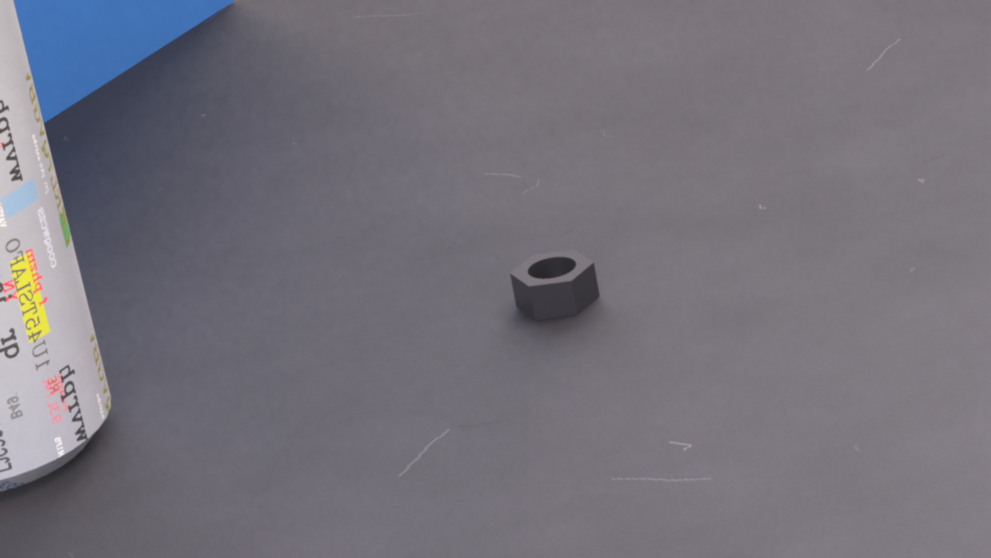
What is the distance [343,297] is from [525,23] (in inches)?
7.61

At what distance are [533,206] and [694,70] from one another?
3.81 inches

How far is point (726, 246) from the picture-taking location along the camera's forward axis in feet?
2.96

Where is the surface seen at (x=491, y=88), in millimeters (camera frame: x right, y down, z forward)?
(-1, -58, 1035)

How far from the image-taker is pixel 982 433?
786mm

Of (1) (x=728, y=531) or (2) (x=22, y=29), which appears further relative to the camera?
(2) (x=22, y=29)

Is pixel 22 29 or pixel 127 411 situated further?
pixel 22 29

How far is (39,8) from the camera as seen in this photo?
1.07m

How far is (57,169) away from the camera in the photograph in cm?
103.7

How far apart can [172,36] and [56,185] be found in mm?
288

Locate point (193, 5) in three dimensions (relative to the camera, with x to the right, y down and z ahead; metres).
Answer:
(-0.101, -0.091, 1.131)

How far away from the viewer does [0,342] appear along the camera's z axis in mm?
826

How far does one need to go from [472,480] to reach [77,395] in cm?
10.7

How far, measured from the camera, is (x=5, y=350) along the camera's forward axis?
32.55 inches

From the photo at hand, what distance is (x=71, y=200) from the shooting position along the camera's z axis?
1012 mm

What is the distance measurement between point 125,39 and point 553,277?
26.2 cm

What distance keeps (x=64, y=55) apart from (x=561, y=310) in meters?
0.27

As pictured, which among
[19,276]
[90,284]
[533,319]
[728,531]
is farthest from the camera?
[90,284]

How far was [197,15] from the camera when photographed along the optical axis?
3.719 ft

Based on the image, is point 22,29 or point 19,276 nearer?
point 19,276

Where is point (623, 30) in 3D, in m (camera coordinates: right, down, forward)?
(0.040, -0.078, 1.061)

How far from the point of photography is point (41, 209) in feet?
2.72

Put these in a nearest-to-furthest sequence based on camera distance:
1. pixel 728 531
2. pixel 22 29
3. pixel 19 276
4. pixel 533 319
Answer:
1. pixel 728 531
2. pixel 19 276
3. pixel 533 319
4. pixel 22 29
